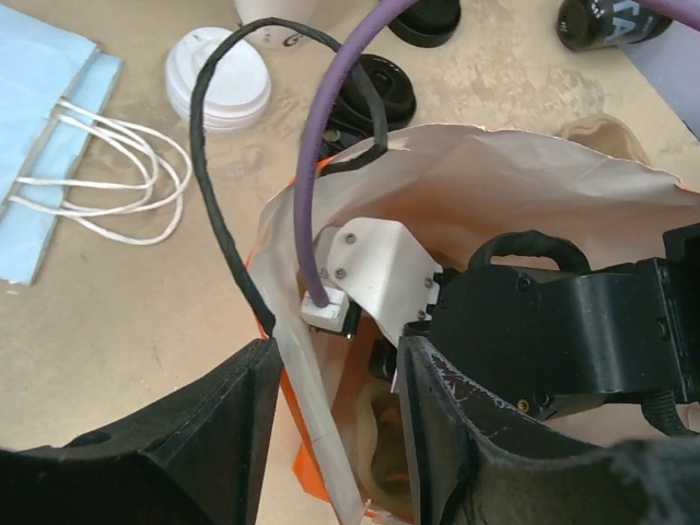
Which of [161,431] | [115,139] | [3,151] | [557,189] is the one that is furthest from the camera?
[115,139]

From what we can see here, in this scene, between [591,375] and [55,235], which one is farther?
[55,235]

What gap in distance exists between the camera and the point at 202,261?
0.397 m

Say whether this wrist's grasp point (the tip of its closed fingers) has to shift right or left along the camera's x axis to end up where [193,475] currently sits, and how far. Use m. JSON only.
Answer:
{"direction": "left", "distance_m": 0.022}

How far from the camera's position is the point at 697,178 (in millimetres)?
564

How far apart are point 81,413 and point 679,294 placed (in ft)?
1.252

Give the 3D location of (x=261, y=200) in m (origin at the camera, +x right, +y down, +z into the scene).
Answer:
(-0.078, -0.055, 0.422)

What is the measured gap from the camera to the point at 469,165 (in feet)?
0.705

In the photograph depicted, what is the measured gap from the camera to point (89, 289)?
1.217 ft

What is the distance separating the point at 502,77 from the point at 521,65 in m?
0.033

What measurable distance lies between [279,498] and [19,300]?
0.819 ft

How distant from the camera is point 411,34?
1.606ft

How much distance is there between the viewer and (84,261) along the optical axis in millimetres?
375

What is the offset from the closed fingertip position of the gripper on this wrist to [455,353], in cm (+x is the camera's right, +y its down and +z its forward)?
(4.2, 0.7, 2.3)

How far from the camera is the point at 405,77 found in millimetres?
459

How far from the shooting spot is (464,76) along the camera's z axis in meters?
0.509

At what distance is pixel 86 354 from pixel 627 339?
0.364 meters

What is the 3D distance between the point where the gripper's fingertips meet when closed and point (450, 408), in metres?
0.063

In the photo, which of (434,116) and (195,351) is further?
(434,116)

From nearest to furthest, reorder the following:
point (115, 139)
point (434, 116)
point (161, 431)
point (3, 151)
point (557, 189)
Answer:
1. point (161, 431)
2. point (557, 189)
3. point (3, 151)
4. point (115, 139)
5. point (434, 116)

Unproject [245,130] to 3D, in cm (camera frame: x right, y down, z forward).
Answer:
(-9.5, -12.0, 43.2)

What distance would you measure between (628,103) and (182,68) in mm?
511

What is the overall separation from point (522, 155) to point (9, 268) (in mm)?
366

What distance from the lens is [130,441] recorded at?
2.77 inches

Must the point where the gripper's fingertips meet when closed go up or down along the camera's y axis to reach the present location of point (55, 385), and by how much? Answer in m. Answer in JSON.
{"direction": "down", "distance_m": 0.065}

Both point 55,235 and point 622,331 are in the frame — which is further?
point 55,235

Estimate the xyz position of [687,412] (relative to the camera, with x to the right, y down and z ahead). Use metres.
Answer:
(0.120, 0.054, 0.162)
